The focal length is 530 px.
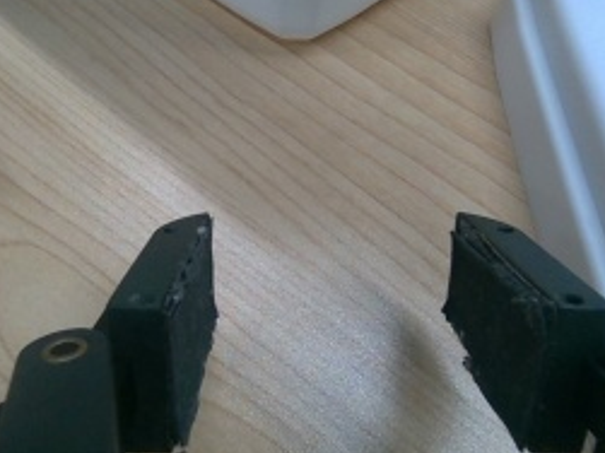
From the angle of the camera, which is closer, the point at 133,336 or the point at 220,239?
the point at 133,336

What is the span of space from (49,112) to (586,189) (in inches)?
5.64

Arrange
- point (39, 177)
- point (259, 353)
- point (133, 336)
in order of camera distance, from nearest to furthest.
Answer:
point (133, 336)
point (259, 353)
point (39, 177)

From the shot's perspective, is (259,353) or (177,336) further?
(259,353)

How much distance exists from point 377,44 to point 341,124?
0.122 ft

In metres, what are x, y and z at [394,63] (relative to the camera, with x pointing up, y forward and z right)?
(0.052, 0.166, 0.029)

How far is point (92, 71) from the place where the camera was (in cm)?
15.8

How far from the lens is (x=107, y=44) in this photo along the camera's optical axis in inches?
6.46

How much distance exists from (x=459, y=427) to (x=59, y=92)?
140mm

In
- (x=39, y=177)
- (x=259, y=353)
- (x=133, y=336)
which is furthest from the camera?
(x=39, y=177)

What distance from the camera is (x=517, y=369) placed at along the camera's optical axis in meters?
0.076

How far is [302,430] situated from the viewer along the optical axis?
10.9 cm

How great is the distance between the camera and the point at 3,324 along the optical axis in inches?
4.57

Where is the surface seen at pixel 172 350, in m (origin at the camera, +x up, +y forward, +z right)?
(-0.017, 0.069, -0.017)

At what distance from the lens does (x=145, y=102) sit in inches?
6.01

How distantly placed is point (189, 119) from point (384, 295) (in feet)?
0.244

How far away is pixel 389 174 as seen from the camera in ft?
0.471

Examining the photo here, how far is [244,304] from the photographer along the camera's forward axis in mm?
122

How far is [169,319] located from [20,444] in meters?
0.023

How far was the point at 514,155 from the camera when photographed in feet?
0.490

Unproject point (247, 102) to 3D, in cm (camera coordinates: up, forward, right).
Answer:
(3.7, 15.4, -1.6)

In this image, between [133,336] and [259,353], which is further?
[259,353]

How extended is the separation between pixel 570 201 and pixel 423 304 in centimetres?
4.2
